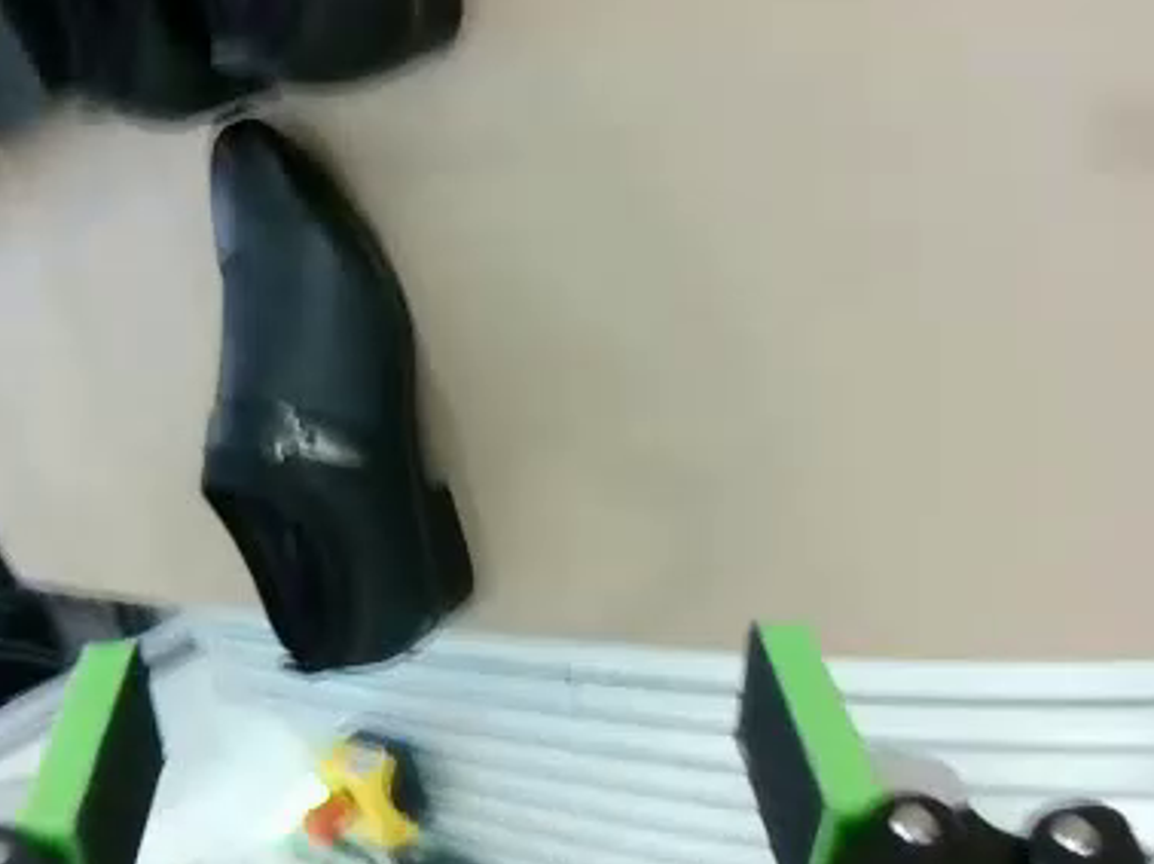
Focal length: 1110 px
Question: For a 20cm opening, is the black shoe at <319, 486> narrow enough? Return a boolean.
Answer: True

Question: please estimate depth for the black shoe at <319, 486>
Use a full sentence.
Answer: The z-distance from the camera to the black shoe at <319, 486> is 49.9cm.

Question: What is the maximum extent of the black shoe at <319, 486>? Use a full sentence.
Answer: In real life, the black shoe at <319, 486> is about 26.9cm long.

